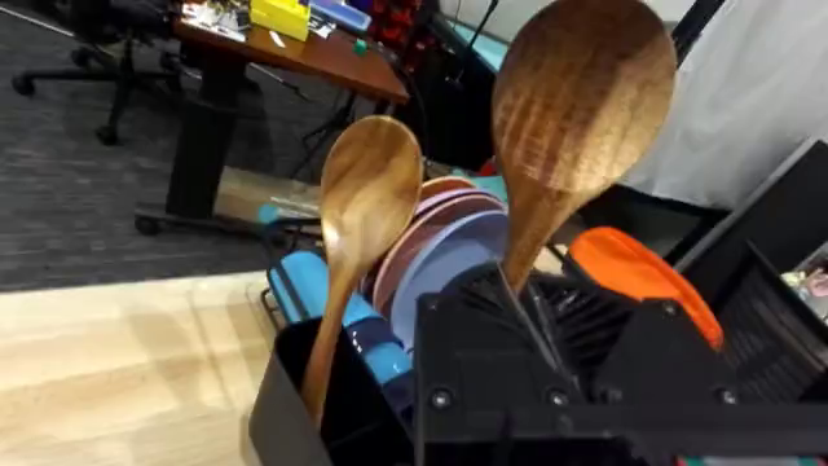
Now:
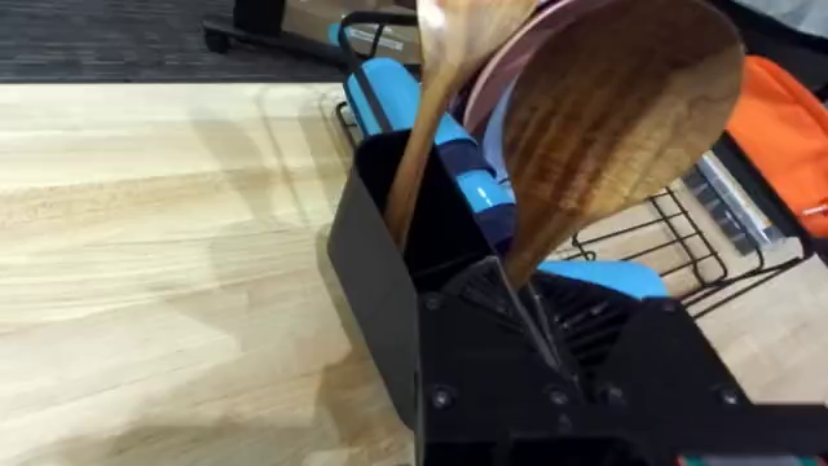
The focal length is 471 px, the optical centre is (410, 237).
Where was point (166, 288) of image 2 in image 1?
out of view
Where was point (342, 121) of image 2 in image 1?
[266, 305]
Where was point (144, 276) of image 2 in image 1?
out of view
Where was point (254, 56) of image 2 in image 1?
[184, 237]
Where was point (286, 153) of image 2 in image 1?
[213, 339]
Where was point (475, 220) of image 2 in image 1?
[380, 391]
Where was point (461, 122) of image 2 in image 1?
[370, 301]
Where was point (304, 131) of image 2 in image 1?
[231, 317]
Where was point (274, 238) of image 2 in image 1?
[198, 424]
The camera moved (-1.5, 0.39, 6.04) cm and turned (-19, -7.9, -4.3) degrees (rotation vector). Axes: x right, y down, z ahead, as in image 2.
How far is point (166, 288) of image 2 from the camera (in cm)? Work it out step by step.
In image 1: out of view, so can't triangulate
Depth ≈ 29.7 cm
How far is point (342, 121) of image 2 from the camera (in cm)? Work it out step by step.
In image 1: (266, 305)
Lens distortion: small
With the camera's turn undone = (266, 305) rotated by (19, 7.9, 4.3) degrees = (335, 139)
Shift in y = 139 - 121 = 18 px
Pixels from centre = 139 - 237 = -98 px
Depth = (focal length × move down - pixels from centre × move ahead) / shift = (471 × 0.39 - (-98) × 6.04) / 18 = (183.69 - (-591.92)) / 18 = 775.61 / 18 = 43.1 cm
